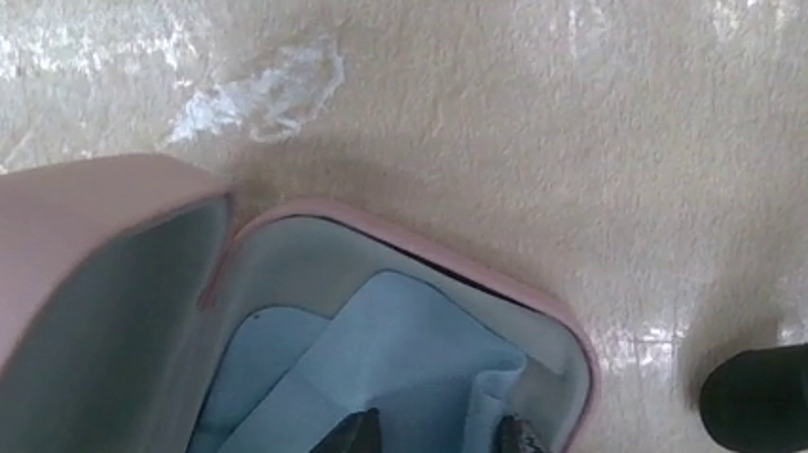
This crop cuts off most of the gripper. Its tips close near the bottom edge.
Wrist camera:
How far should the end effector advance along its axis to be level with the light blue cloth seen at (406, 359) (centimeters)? 0.8 cm
